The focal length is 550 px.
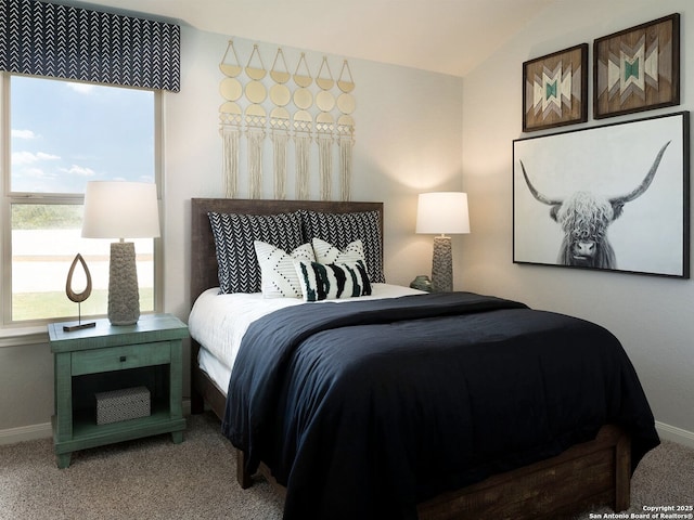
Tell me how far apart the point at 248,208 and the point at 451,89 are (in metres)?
2.00

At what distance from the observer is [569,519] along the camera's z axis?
212 centimetres

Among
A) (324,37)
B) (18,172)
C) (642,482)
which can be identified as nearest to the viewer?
(642,482)

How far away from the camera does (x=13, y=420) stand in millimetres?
2902

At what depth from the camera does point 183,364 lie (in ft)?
11.0

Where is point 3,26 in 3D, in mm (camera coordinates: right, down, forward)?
(-1739, -1184, 2768)

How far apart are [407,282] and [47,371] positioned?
2500 millimetres

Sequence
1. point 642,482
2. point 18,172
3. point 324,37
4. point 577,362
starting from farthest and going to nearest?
point 324,37, point 18,172, point 642,482, point 577,362

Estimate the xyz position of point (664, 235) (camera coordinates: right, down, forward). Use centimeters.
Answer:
(174, -13, 300)

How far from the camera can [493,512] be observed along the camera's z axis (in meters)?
1.89

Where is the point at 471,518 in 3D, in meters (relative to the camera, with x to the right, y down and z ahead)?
(0.42, 0.87, 1.84)

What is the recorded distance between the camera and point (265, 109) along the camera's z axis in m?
3.57

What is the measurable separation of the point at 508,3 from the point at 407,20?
25.7 inches

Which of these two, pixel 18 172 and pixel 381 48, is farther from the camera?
pixel 381 48

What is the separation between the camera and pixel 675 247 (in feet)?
9.67

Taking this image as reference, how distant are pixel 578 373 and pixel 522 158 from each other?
220cm

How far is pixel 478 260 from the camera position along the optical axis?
171 inches

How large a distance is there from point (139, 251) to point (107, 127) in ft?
2.43

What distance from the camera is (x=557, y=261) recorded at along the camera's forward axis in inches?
143

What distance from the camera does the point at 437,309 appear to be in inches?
92.0

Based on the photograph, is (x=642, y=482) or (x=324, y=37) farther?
(x=324, y=37)

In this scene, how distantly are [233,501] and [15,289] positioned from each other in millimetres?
1714

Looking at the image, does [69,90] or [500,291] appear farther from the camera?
[500,291]
